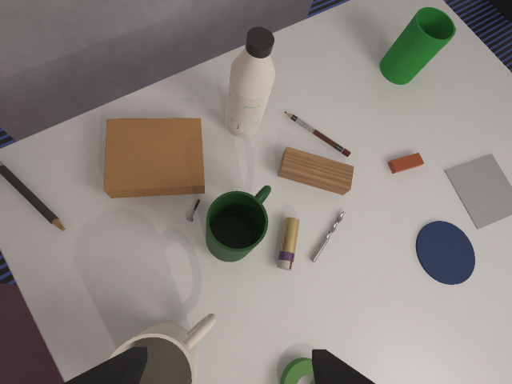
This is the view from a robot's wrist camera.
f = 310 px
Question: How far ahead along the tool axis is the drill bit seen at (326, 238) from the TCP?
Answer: 12.6 inches ahead.

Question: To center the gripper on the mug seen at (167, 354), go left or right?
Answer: Left, that's it.

